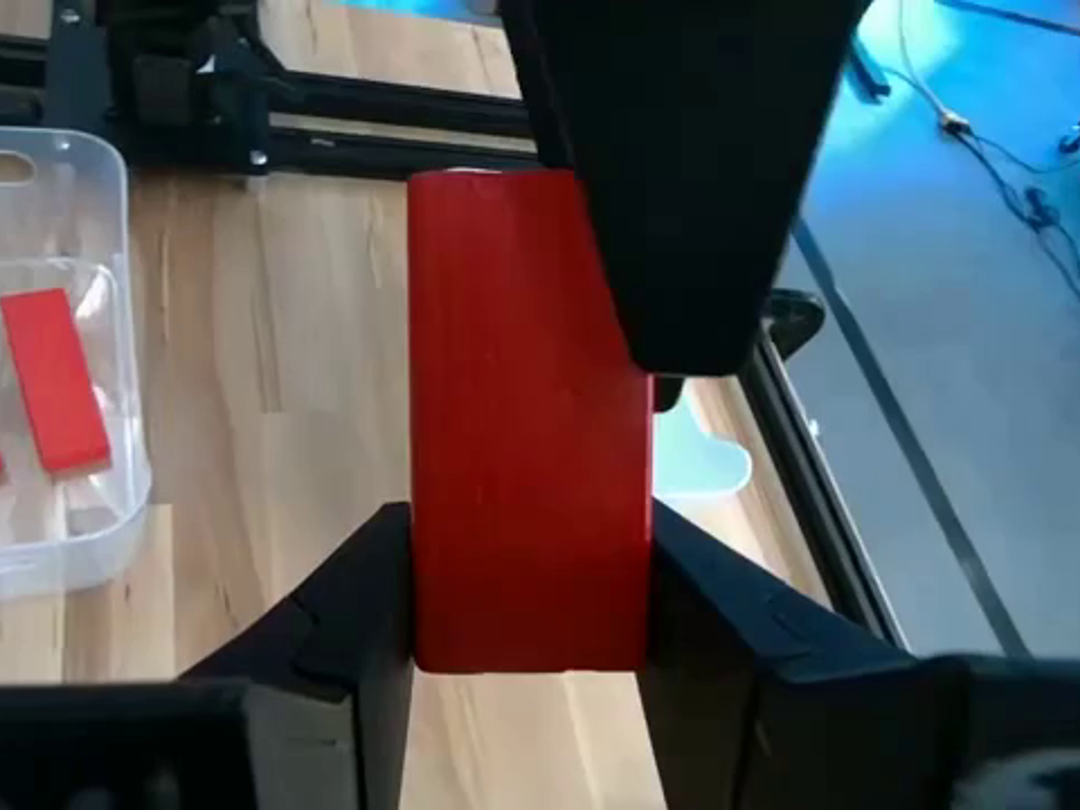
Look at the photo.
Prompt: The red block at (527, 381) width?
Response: 2.9 centimetres

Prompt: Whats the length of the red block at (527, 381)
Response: 6.0 centimetres

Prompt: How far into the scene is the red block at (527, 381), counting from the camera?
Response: 8.9 centimetres

